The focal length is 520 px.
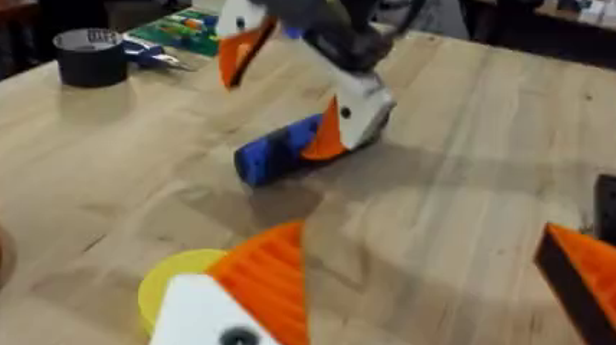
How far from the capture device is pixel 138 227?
1.445ft

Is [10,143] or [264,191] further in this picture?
[10,143]

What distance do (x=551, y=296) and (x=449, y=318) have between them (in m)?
0.093

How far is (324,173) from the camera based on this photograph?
539mm

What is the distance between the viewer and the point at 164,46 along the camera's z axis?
80.9 centimetres

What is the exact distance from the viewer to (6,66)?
2.895m

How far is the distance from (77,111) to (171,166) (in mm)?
168

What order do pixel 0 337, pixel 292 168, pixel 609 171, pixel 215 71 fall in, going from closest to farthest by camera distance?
pixel 0 337 < pixel 292 168 < pixel 609 171 < pixel 215 71

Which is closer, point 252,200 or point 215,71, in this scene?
point 252,200

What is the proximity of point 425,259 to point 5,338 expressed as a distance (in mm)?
315

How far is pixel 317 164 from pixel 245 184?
0.086m

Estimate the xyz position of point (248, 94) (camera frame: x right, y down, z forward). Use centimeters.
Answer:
(-7.8, -10.1, 68.9)

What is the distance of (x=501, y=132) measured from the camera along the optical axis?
0.652m

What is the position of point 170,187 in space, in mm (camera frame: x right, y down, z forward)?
(-131, 15, 496)

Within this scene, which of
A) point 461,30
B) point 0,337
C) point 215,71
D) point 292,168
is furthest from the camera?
point 461,30

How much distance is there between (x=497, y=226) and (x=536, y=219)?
44 mm

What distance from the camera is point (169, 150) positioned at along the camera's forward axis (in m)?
0.553

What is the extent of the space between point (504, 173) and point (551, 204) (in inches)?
2.49

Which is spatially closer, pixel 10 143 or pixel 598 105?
pixel 10 143

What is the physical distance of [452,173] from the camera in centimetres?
55.9

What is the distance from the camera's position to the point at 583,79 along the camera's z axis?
32.76 inches

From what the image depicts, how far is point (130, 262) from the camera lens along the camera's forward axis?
0.403 meters

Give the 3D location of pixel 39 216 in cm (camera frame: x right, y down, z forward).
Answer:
(-22.9, 3.8, 44.3)
